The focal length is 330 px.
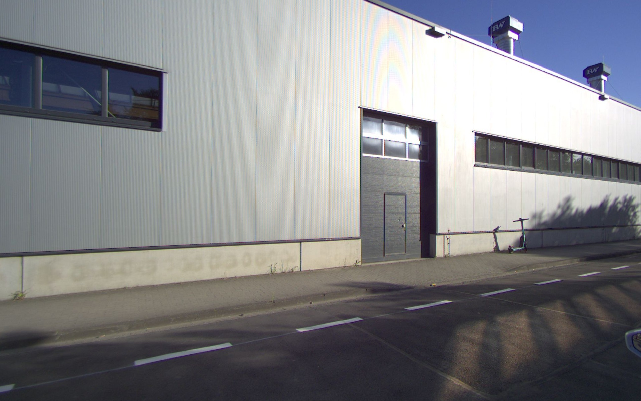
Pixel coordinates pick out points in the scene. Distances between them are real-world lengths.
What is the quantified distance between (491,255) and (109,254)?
34.5ft

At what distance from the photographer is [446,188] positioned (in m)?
11.0

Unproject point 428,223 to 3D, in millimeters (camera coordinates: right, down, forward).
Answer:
(3489, 644, 10823)

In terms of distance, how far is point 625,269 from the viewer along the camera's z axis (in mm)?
8095

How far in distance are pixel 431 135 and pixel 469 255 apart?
13.0ft

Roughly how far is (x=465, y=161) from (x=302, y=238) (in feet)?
22.3

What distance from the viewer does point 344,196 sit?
351 inches

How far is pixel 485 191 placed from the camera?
39.8 ft

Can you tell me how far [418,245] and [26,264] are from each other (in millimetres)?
9665

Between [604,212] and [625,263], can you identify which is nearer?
[625,263]

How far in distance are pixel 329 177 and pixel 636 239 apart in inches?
652

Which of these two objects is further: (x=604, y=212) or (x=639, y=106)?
(x=639, y=106)

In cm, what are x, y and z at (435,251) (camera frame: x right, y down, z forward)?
(368, 152, 1076)

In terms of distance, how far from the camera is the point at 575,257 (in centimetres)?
1109

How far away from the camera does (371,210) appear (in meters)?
9.73

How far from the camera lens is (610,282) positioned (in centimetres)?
658

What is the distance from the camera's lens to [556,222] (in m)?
14.7

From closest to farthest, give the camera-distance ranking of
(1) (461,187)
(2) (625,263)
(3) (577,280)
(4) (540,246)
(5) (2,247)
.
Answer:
(5) (2,247) → (3) (577,280) → (2) (625,263) → (1) (461,187) → (4) (540,246)

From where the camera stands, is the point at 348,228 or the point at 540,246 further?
the point at 540,246

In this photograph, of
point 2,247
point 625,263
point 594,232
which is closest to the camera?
point 2,247

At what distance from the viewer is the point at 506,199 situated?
1279cm

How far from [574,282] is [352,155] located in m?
5.64

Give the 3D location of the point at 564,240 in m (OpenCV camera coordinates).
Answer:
(9.97, 1.49, 13.57)
